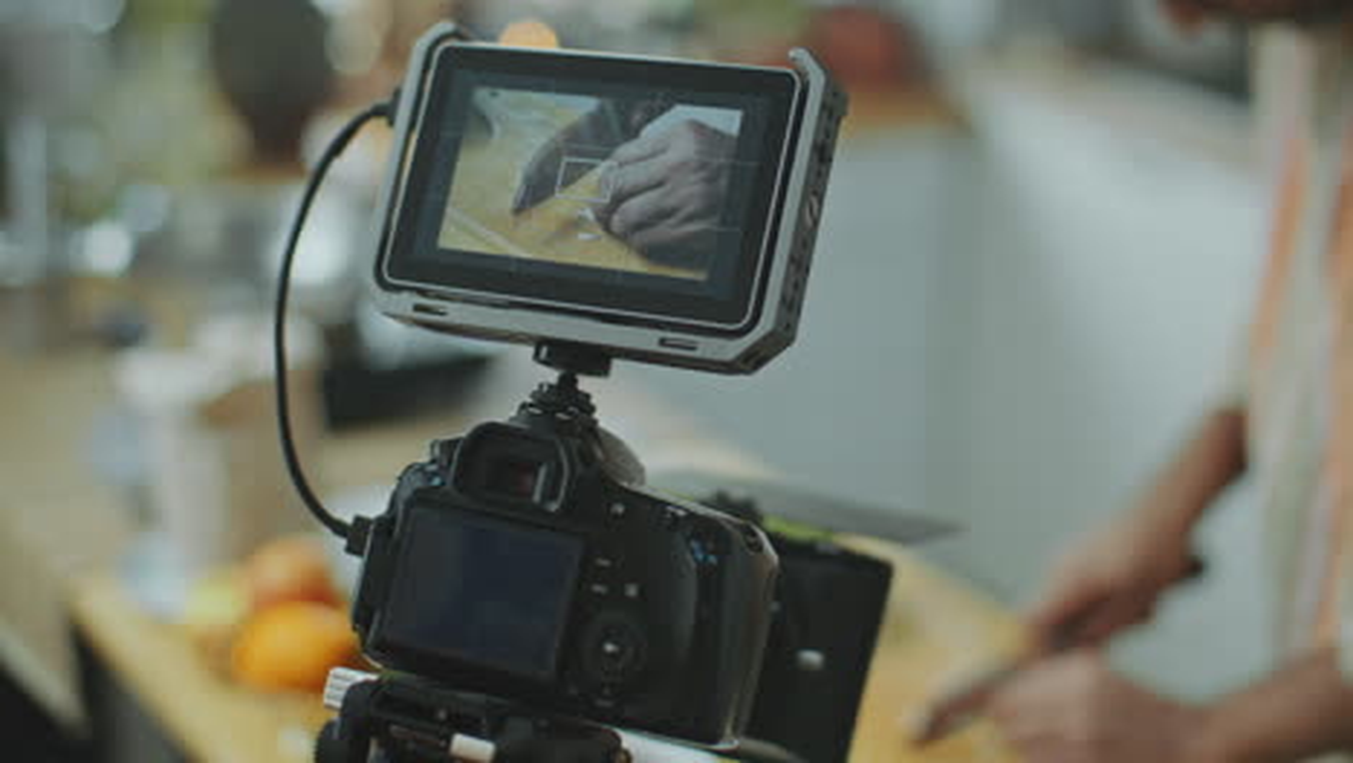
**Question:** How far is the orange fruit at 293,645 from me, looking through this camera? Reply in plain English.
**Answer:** Looking through the camera, the orange fruit at 293,645 is about 1356 mm away.

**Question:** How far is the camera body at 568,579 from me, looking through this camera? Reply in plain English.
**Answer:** Looking through the camera, the camera body at 568,579 is about 890 mm away.

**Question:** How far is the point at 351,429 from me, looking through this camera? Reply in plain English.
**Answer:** Looking through the camera, the point at 351,429 is about 1766 mm away.

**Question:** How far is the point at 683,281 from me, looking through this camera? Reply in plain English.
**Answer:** Looking through the camera, the point at 683,281 is about 890 mm away.

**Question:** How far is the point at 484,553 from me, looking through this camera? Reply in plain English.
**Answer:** Looking through the camera, the point at 484,553 is about 895 mm away.

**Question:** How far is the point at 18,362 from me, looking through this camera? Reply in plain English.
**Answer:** Looking through the camera, the point at 18,362 is about 1892 mm away.

